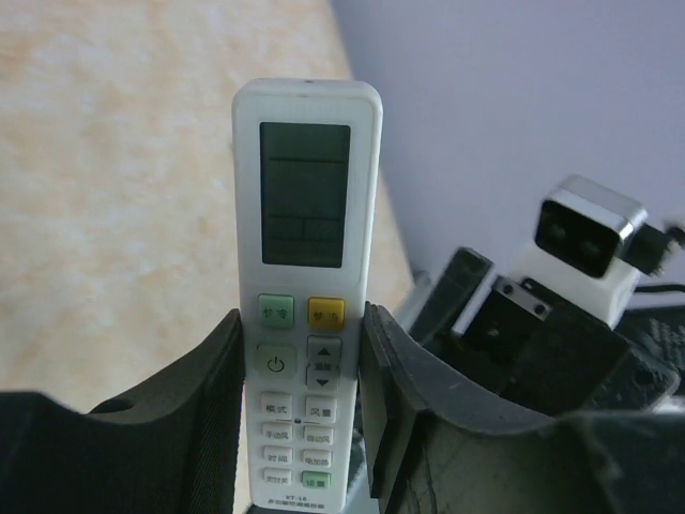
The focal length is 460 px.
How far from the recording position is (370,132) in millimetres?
110

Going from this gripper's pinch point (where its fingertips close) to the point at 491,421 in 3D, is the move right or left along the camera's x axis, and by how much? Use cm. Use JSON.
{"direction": "right", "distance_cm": 3.5}

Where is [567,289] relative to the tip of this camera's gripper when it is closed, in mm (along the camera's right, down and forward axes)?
(134, -1, 113)

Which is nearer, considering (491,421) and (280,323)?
(491,421)

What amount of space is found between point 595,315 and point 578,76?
1.834 ft

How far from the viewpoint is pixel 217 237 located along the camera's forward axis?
47.1cm

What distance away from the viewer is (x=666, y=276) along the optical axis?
75.2cm

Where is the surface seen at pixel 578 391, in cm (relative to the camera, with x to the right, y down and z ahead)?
(12.0, 6.9, 24.5)

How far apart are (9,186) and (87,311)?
0.346ft

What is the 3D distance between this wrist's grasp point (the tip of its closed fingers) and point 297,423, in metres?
0.035

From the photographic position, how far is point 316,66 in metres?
0.681

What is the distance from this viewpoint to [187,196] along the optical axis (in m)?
0.444

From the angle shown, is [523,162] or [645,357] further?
[523,162]

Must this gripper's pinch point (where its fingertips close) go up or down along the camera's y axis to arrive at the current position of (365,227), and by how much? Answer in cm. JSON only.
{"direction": "up", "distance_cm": 2.7}

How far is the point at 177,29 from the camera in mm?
456

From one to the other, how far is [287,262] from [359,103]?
4.5 centimetres

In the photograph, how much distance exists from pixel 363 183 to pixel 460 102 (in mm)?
720

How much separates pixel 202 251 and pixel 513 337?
304 mm

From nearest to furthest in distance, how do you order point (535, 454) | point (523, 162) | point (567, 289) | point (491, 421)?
point (535, 454) → point (491, 421) → point (567, 289) → point (523, 162)

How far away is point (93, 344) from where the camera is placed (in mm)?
346

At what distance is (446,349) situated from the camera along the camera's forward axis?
0.892ft

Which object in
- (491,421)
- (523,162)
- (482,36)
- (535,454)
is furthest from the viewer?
(523,162)

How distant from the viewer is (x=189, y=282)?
1.426 ft

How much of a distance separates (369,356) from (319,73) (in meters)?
0.634

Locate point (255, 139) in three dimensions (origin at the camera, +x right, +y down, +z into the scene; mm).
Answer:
(-21, -28, 109)

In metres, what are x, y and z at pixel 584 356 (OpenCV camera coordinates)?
(0.125, 0.051, 0.248)

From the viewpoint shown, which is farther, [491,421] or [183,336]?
[183,336]
